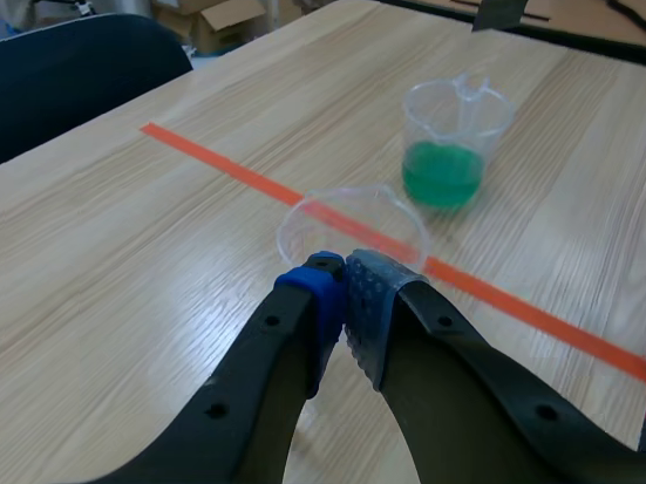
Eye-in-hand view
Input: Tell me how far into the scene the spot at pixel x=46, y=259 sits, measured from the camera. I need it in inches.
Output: 14.7 inches
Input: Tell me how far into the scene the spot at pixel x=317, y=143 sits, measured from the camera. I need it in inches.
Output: 20.0 inches
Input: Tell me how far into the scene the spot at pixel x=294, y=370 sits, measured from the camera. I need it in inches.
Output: 3.2 inches
